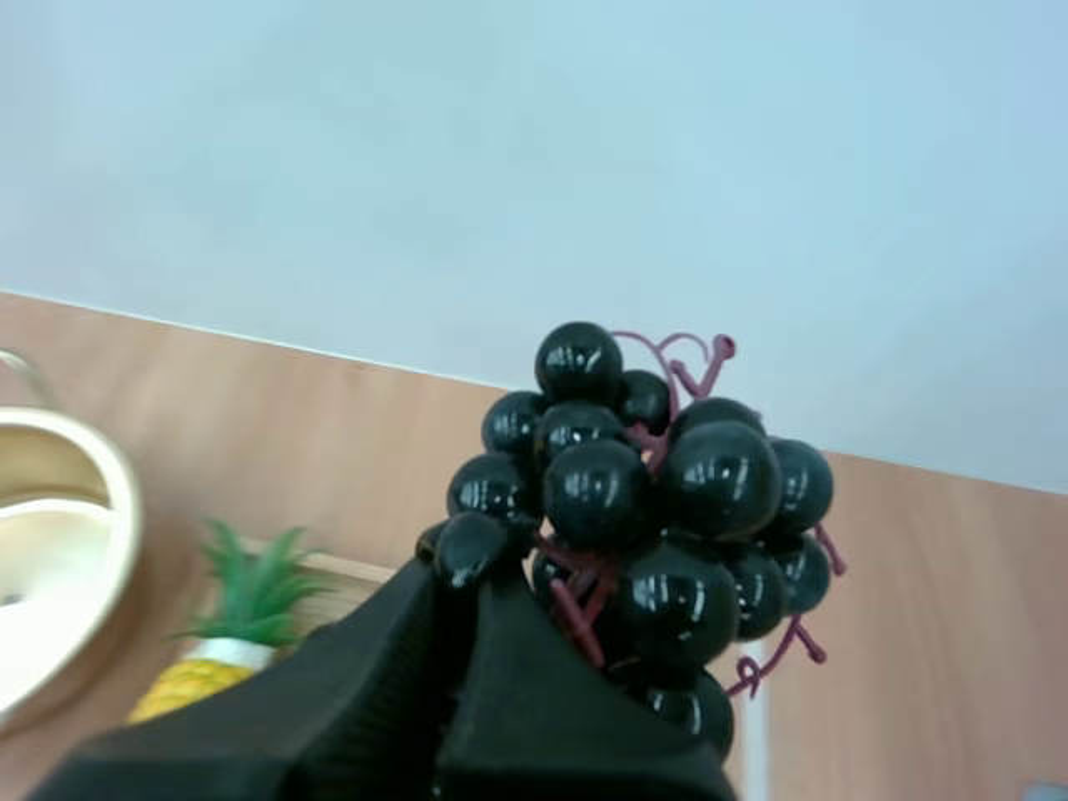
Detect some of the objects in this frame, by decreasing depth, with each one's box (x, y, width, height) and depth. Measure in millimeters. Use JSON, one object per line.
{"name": "white round pot", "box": [0, 350, 142, 386], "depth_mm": 365}
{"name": "wooden cutting board", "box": [200, 539, 195, 98], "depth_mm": 354}
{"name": "yellow toy pineapple", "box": [130, 521, 194, 202], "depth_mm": 298}

